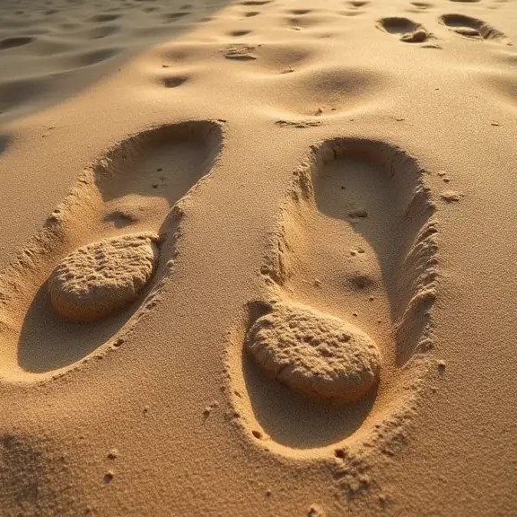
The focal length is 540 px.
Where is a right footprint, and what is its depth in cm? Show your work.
Position in the image: (339, 301)
Endpoints: (298, 452), (383, 144)
Apparent span = √((383 - 298)² + (452 - 144)²) = 320 px
True span ≈ 23.3 cm
Depth = focal length × true span / apparent span = 540 × 23.3 / 320 = 39.3 cm
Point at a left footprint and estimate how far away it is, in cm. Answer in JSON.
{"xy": [93, 257], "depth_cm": 43.4}
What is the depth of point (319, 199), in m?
0.496
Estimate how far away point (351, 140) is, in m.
0.530
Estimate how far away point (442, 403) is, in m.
0.319
